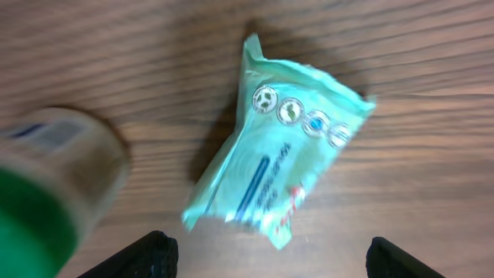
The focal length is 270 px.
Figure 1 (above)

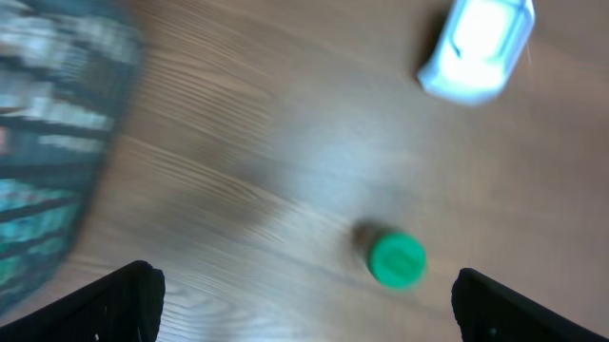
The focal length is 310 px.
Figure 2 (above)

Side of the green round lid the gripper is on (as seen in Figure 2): left
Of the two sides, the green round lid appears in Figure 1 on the left.
